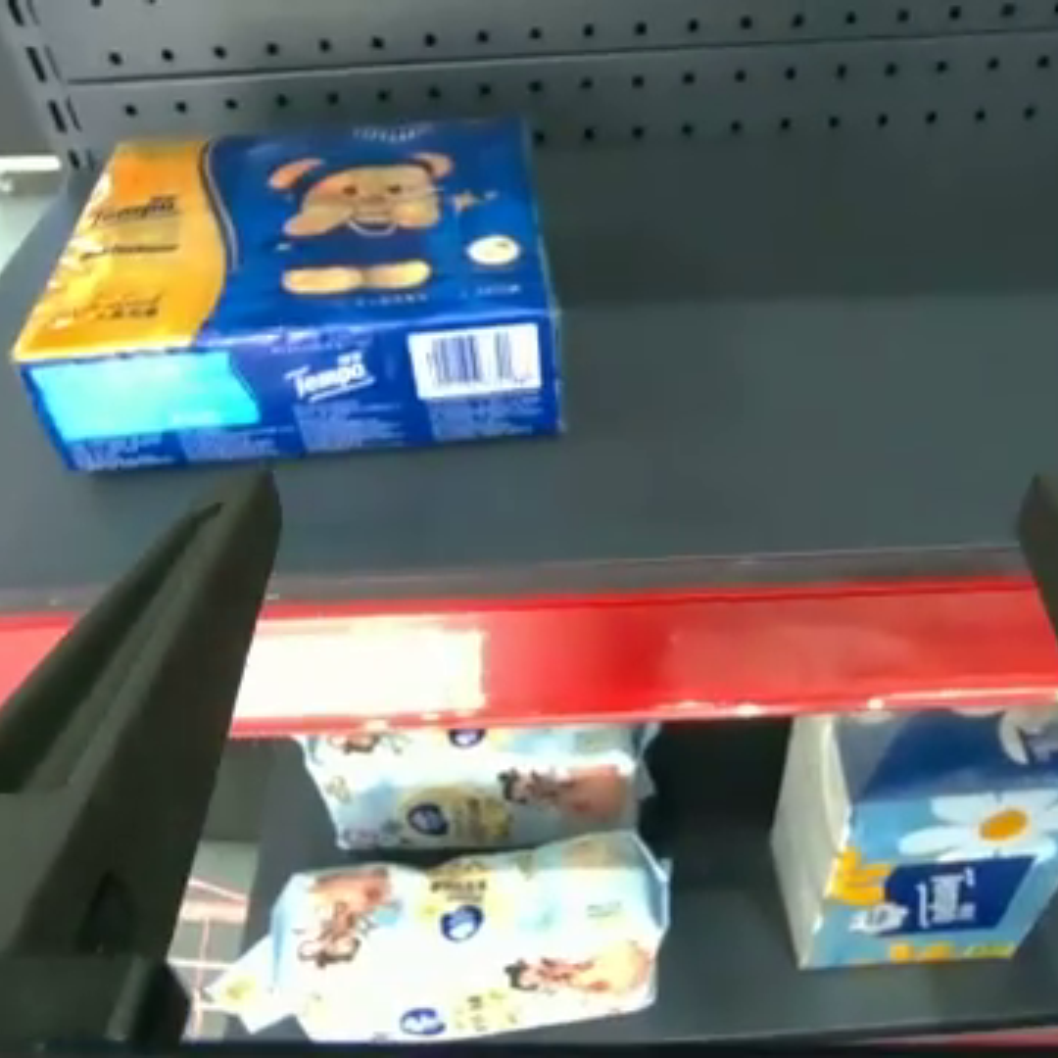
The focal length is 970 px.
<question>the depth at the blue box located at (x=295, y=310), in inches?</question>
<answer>11.1 inches</answer>
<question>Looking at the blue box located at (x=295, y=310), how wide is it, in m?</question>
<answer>0.157 metres</answer>
